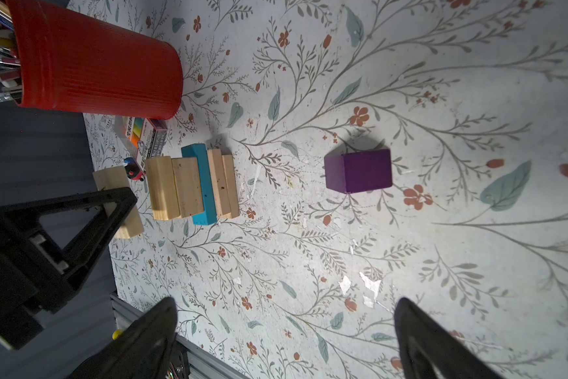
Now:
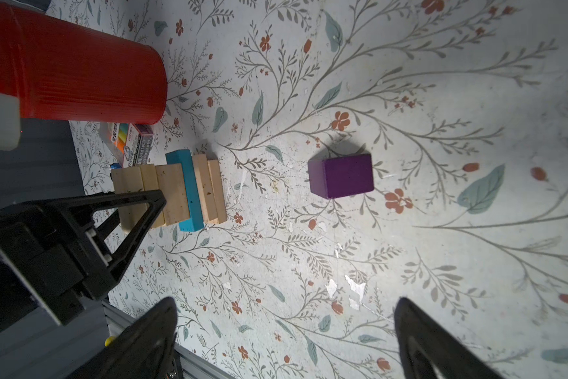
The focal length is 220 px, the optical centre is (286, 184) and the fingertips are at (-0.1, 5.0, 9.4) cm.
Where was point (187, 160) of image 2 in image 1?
[202, 154]
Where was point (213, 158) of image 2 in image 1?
[227, 153]
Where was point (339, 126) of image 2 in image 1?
[357, 122]
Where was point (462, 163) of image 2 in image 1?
[485, 159]
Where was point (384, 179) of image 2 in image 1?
[403, 175]
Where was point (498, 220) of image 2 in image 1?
[523, 217]
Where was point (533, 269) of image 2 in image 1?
[560, 268]
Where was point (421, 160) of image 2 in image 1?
[442, 156]
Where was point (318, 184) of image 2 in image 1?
[335, 180]
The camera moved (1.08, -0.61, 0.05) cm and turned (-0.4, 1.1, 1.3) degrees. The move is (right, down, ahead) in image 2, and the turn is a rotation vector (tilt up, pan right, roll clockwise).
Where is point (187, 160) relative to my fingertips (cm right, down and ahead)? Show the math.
Same point in image 1: (202, 154)
Lens distortion: small
Corrected for the turn = (202, 154) rotated by (0.4, -1.1, -1.3) degrees = (196, 154)
Parallax in x = 196 - 187 = 9 px, too small to triangulate
Estimated depth ~ 25.3 cm
Right of the camera ~ -11.4 cm
Down from the camera ~ -2.6 cm
From the fingertips = (right, down, depth) - fingertips = (-11.4, -2.6, 25.3) - (-0.1, 5.0, 9.4) = (-11.3, -7.6, 15.9) cm
Is that point where the fingertips would close? no
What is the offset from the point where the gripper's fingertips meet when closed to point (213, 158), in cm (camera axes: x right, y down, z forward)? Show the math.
Same point in image 1: (227, 153)
Lens distortion: small
Corrected for the turn = (227, 153) rotated by (0.4, -1.1, -1.3) degrees = (222, 153)
Parallax in x = 222 - 213 = 9 px, too small to triangulate
Estimated depth ~ 28.2 cm
Right of the camera ~ -9.3 cm
Down from the camera ~ -3.1 cm
From the fingertips = (right, down, depth) - fingertips = (-9.3, -3.1, 28.2) - (-0.1, 5.0, 9.4) = (-9.2, -8.1, 18.8) cm
Is that point where the fingertips would close? no
